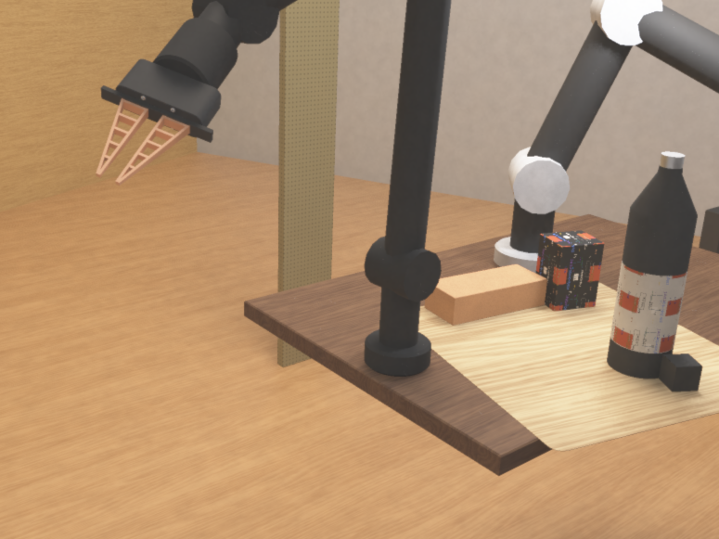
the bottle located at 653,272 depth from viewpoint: 1.17 m.
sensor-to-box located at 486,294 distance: 1.38 m.
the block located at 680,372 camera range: 1.18 m.
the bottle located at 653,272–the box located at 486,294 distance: 0.29 m.
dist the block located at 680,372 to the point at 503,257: 0.49 m.
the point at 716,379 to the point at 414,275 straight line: 0.46 m.
